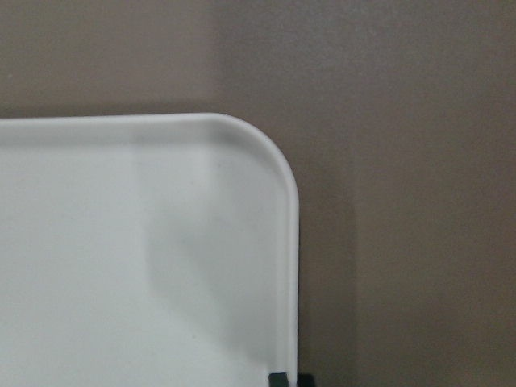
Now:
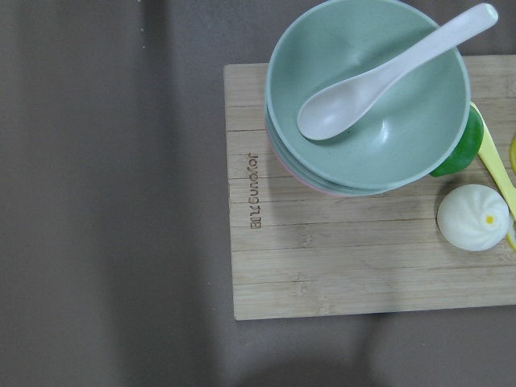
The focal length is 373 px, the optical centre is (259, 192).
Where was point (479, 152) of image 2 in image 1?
out of view
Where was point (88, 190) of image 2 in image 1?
out of view
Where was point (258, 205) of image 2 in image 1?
out of view
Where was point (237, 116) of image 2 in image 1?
out of view
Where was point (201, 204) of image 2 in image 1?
out of view
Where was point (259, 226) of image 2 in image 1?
out of view
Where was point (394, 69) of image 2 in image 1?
out of view
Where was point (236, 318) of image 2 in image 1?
out of view
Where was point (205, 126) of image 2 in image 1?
out of view
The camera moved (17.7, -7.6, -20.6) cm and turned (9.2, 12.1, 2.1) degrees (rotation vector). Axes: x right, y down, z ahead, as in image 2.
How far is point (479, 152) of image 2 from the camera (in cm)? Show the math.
Match in image 1: out of view, so can't triangulate
Depth by eye ~ 35.0 cm
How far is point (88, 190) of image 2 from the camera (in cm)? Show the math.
Match in image 1: out of view, so can't triangulate
Depth by eye ~ 35.4 cm
